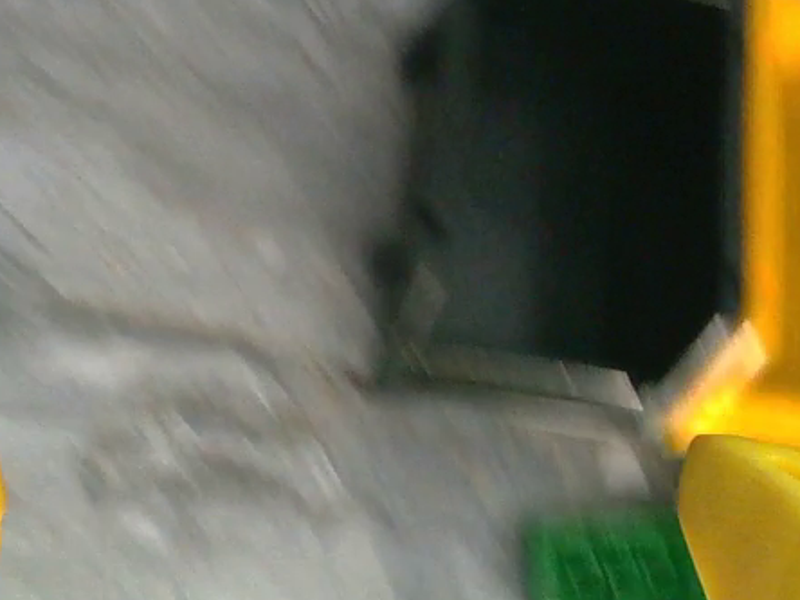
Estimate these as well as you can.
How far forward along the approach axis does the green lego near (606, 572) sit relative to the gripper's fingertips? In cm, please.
about 11.9 cm
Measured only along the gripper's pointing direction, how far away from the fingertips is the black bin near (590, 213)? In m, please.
about 0.225 m
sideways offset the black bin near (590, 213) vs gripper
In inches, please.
right 4.6 in
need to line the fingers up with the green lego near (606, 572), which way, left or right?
right
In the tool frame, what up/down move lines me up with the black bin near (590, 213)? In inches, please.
down 2.7 in
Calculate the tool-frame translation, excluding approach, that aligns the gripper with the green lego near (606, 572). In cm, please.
right 10.6 cm; down 17.3 cm
